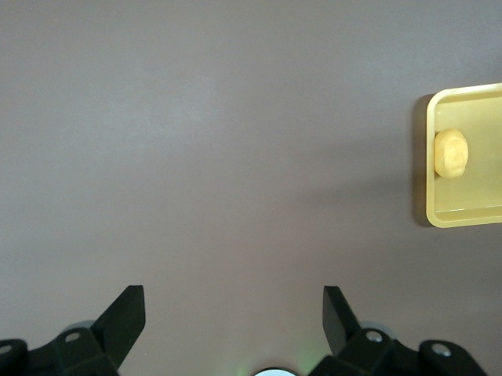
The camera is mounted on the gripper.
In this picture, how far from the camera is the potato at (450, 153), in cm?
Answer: 54.6cm
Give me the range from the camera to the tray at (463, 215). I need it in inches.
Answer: 23.7in
